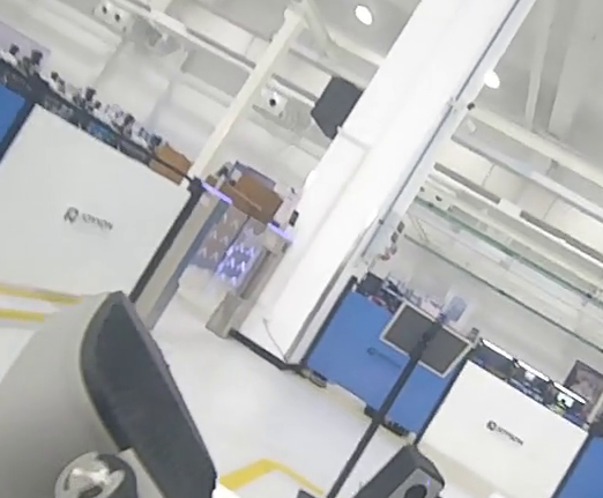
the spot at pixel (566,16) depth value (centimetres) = 455.8
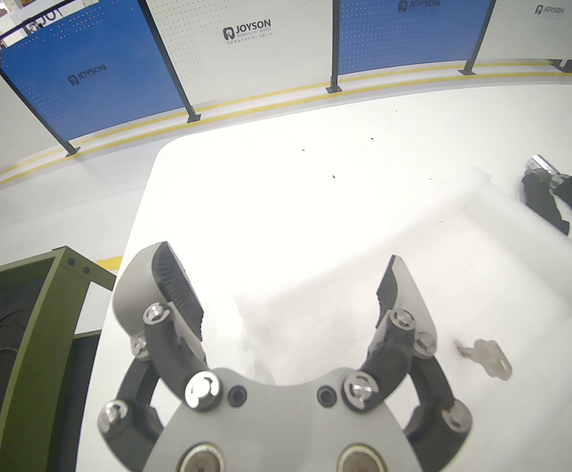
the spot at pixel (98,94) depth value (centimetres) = 176.9
